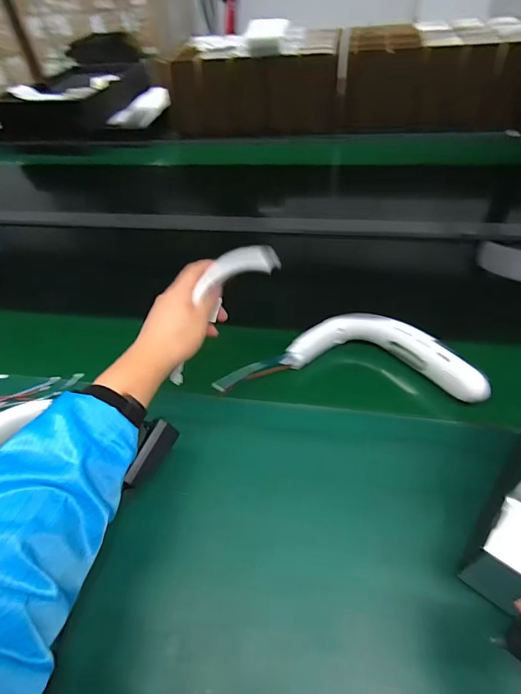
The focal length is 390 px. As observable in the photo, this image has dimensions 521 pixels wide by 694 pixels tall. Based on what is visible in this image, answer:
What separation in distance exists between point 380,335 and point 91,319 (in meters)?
0.821

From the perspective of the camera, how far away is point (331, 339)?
1.768 ft

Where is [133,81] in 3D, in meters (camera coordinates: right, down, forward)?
(-0.483, -1.006, 1.485)

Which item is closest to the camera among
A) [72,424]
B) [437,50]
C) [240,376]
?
[72,424]

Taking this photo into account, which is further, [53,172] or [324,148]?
[53,172]

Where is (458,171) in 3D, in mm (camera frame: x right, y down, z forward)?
(567, -501, 1124)

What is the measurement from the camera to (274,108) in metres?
1.100

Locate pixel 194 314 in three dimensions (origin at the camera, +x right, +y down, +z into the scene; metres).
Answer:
(-0.069, -0.034, 0.410)

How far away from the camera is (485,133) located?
1.035 metres

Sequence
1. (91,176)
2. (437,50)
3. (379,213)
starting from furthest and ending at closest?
(91,176), (379,213), (437,50)

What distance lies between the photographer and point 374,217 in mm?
1254

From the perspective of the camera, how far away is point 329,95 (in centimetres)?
107.3

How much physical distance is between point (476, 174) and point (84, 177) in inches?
49.56

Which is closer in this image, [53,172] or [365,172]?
[365,172]

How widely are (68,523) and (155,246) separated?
0.873 meters

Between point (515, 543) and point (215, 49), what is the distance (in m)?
1.264

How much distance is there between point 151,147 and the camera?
121.5 centimetres

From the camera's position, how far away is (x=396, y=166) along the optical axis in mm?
1165

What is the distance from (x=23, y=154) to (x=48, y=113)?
183 millimetres

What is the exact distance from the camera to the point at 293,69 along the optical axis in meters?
1.030

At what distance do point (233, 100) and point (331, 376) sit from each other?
0.898 meters

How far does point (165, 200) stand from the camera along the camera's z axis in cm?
140.8

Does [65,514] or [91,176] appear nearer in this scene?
[65,514]
